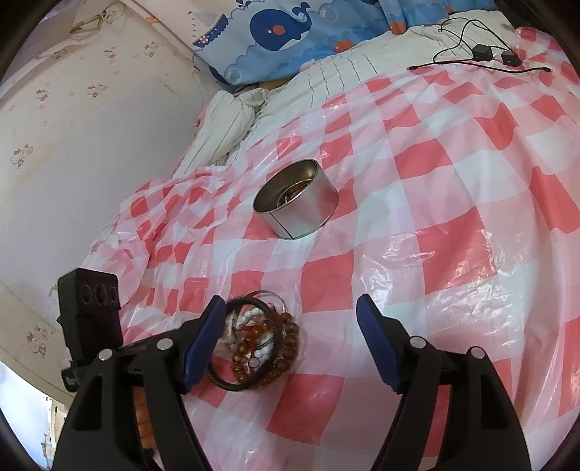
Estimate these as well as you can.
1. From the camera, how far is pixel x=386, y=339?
7.7 centimeters.
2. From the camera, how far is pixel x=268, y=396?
15.5 centimeters.
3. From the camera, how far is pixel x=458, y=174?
14.7 centimeters.
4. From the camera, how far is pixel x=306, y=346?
16.9 centimeters.
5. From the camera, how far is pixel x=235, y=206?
40.2 centimeters.
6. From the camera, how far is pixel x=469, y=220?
12.5 centimeters.
